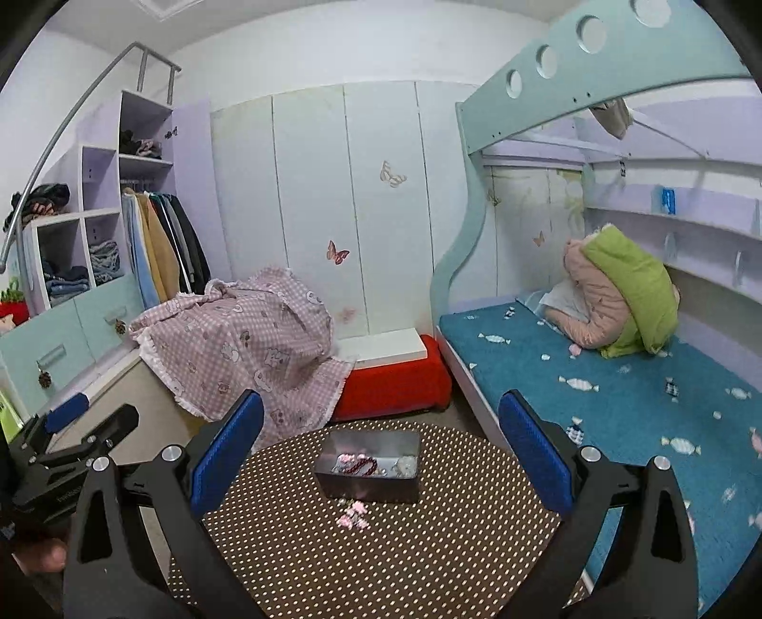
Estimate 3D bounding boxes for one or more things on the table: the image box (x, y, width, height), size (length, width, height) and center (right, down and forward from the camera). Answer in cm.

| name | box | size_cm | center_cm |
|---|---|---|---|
| gray metal box | [314, 429, 107, 74] | [14.9, 10.1, 5.8] | [-1.6, 23.8, 39.2] |

